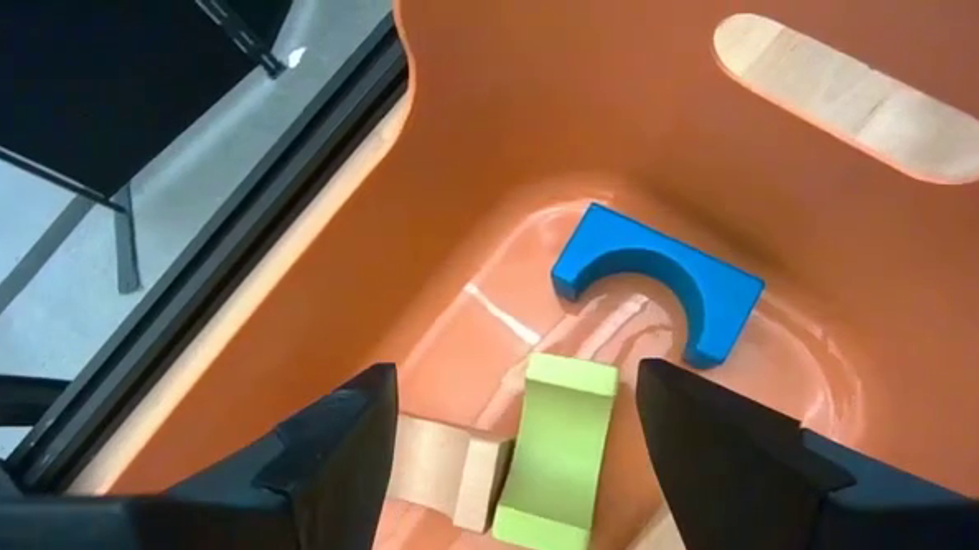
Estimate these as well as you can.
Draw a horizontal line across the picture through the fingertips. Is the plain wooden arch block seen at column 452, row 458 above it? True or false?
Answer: false
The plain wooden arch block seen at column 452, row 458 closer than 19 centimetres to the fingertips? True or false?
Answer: true
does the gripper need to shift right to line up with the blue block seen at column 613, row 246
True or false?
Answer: true
